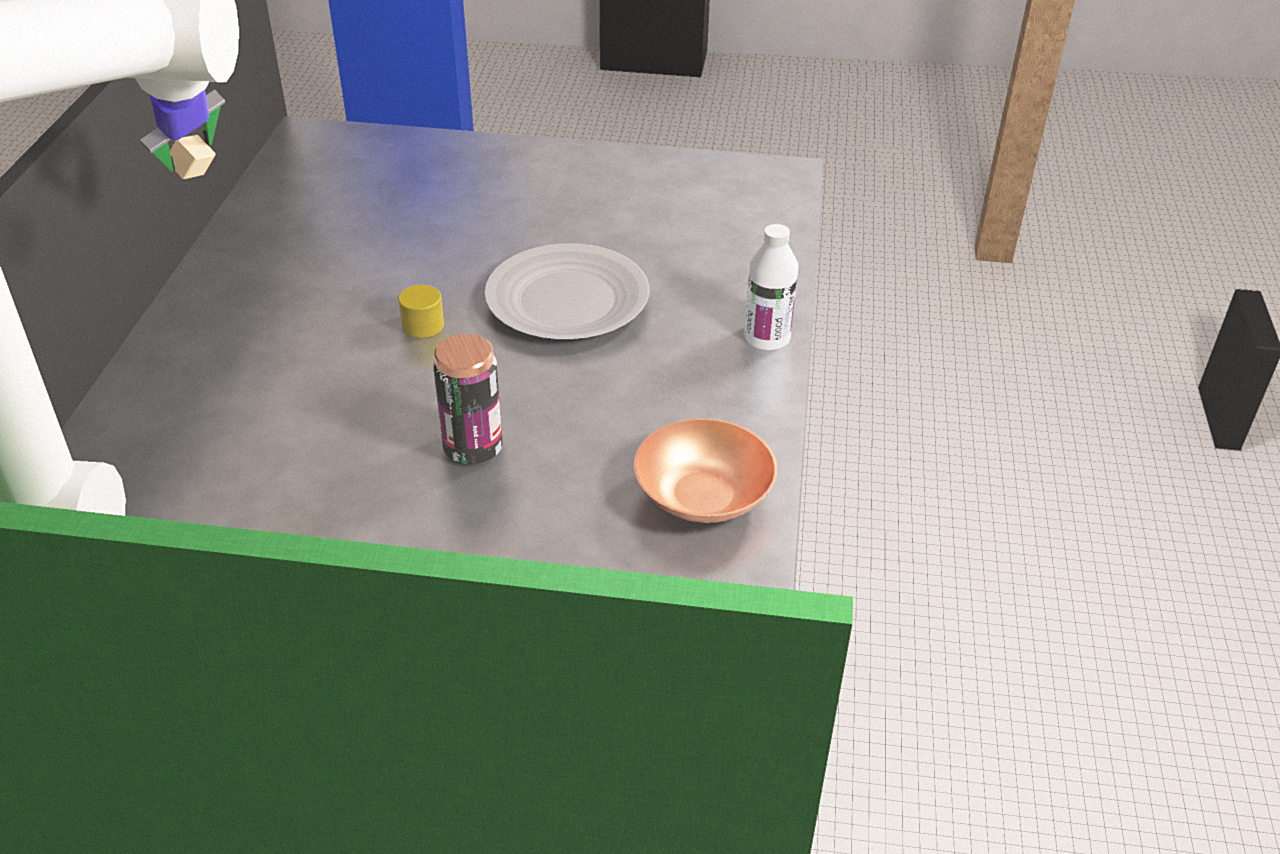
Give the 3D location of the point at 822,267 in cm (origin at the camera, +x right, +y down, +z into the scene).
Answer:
(45.1, -39.4, 323.5)

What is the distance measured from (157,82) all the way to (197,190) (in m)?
0.633

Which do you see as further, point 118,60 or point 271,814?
point 118,60

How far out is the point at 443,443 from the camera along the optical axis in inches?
59.36

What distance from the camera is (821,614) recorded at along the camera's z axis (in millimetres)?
717

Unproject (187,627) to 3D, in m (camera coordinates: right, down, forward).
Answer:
(-0.276, 0.122, 0.798)

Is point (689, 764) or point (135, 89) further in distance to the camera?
point (135, 89)

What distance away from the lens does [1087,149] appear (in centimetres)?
369.0

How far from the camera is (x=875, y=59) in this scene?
409.4 centimetres

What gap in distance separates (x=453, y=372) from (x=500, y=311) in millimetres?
302

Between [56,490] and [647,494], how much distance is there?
23.16 inches

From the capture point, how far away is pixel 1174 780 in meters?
2.140

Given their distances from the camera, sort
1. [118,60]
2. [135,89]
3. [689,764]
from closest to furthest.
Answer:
[689,764] < [118,60] < [135,89]

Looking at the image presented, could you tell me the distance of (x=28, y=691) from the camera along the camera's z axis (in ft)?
2.850

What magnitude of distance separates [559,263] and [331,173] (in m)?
0.436

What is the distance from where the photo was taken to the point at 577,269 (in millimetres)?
1799

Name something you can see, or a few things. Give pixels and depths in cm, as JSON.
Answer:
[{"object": "bottle", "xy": [771, 291], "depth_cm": 161.8}, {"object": "plate", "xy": [567, 291], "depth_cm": 176.2}]

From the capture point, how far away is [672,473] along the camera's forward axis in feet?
4.902
